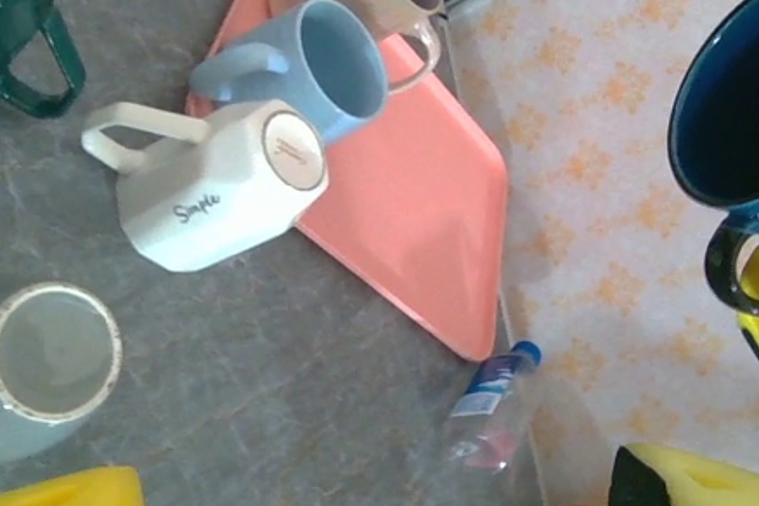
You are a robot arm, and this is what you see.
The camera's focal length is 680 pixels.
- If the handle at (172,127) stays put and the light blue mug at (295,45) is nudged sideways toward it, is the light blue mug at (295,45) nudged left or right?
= left
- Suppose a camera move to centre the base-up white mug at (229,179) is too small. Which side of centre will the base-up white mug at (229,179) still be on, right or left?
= left
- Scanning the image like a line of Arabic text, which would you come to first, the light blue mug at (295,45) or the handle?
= the light blue mug
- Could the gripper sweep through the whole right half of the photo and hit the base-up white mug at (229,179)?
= no
